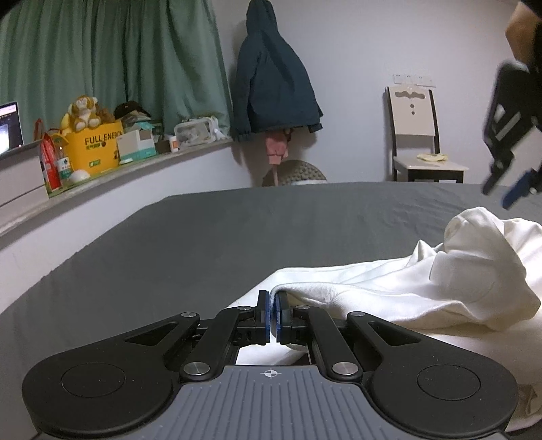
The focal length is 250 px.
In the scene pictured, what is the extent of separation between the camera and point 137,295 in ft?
1.109

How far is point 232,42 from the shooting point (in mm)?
1287

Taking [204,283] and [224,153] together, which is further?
[224,153]

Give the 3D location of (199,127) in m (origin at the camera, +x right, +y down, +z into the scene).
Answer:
(-0.405, -0.639, 1.338)

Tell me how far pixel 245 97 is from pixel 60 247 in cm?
121.3

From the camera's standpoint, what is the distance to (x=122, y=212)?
2.613ft

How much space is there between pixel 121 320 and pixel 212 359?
29.5cm

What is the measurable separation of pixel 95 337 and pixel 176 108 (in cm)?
144.8

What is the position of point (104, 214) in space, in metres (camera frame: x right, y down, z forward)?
(-0.549, -0.082, 0.721)

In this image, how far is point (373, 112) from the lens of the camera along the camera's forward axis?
5.062ft

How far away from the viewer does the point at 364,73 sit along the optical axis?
143.4 centimetres

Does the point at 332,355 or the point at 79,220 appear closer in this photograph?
the point at 332,355

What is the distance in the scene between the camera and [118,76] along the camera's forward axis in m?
1.205

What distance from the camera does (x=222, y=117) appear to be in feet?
4.494

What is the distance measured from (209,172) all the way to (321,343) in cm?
134.0

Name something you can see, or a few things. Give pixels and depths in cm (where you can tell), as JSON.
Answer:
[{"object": "chair", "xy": [414, 121], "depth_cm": 143.3}, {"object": "ledge", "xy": [136, 169]}, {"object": "grey bed sheet", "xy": [203, 237]}, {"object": "white garment", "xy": [423, 281]}, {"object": "green curtain", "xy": [119, 58], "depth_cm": 115.0}, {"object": "dark jacket", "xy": [271, 85], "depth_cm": 128.4}]

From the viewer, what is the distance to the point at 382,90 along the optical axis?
1.458m

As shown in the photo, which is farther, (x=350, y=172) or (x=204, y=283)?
(x=350, y=172)
